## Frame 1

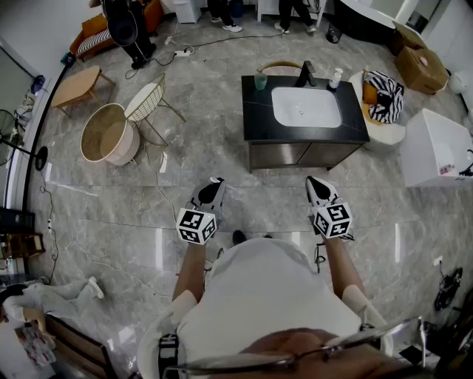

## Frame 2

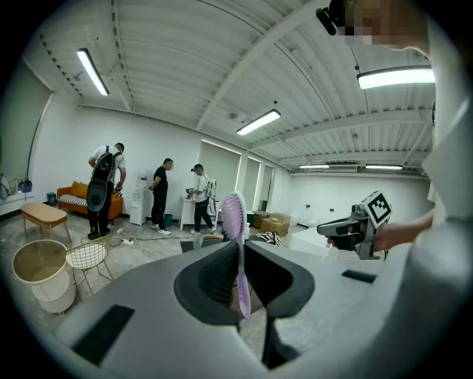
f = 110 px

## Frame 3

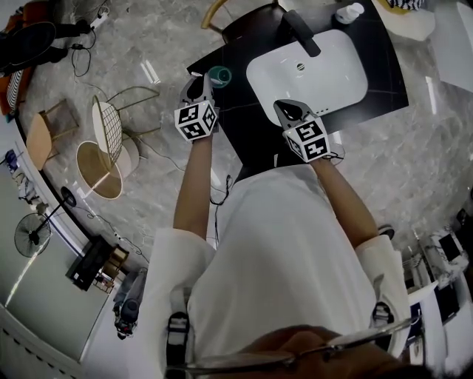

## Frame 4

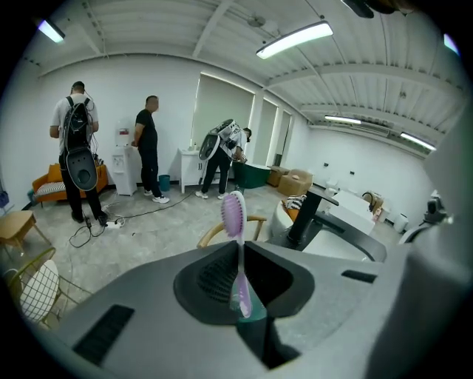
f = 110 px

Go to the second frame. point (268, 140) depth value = 3.03 m
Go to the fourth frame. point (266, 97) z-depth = 2.64 m
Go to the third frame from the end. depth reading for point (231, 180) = 3.81 m
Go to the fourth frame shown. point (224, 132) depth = 1.56 m
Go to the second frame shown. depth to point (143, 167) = 2.25 m
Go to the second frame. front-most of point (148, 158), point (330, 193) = point (148, 158)
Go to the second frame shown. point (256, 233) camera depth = 3.22 m
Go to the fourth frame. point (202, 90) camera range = 1.86 m
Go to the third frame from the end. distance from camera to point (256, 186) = 4.45 m
